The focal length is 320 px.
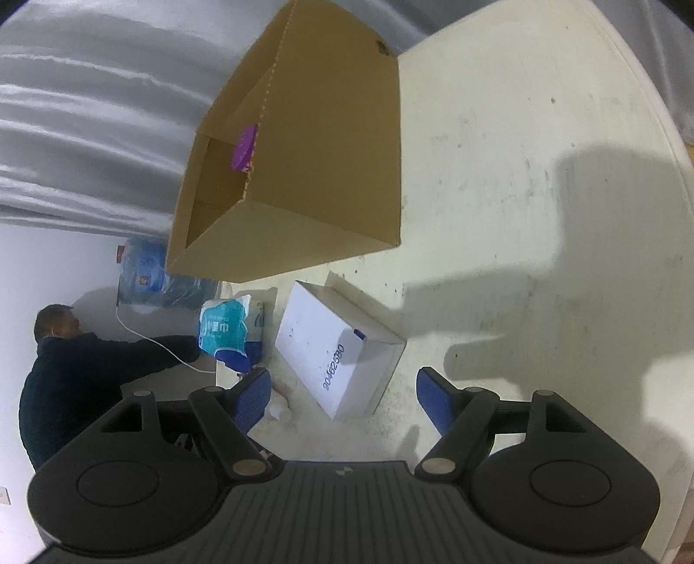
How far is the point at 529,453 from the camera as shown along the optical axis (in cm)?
5.5

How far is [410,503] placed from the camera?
4.6 cm

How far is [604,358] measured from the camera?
111mm

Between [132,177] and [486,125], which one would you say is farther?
[132,177]

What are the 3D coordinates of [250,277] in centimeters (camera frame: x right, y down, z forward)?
(-11.4, -2.6, 36.9)

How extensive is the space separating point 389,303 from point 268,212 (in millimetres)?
103

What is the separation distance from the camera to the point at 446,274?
7.40 inches

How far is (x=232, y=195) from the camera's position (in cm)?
43.1

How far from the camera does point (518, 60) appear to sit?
0.488 ft

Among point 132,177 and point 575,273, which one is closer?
point 575,273

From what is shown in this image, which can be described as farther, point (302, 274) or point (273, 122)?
point (302, 274)

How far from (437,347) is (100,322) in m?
1.332

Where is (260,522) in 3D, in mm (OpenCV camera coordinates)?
(-14, 36, 41)

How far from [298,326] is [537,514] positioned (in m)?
0.219

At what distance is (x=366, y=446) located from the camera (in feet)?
0.727

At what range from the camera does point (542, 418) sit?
0.068 metres

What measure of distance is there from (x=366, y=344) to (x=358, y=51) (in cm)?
23.2
